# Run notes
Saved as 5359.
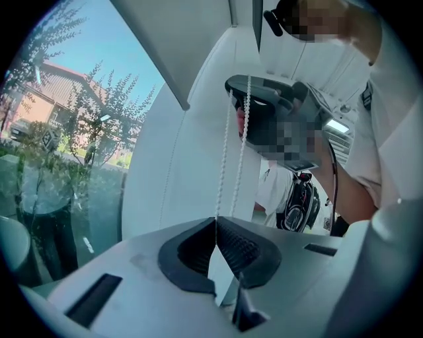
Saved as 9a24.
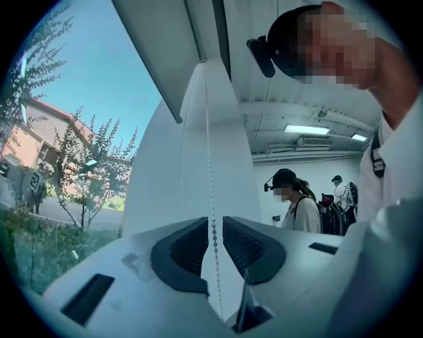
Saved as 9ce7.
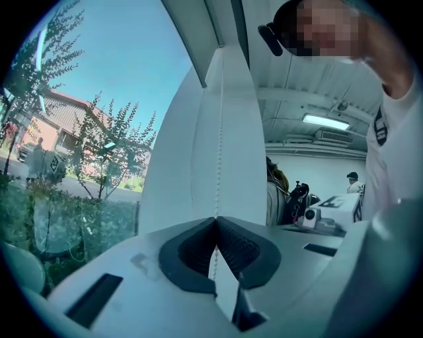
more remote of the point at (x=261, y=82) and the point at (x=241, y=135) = the point at (x=261, y=82)
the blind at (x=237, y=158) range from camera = 248 mm
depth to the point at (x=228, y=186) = 237 mm
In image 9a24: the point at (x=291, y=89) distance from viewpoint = 1005 mm
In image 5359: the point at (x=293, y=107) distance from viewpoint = 97 mm
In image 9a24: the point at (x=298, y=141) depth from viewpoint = 1999 mm
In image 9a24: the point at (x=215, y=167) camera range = 234 mm
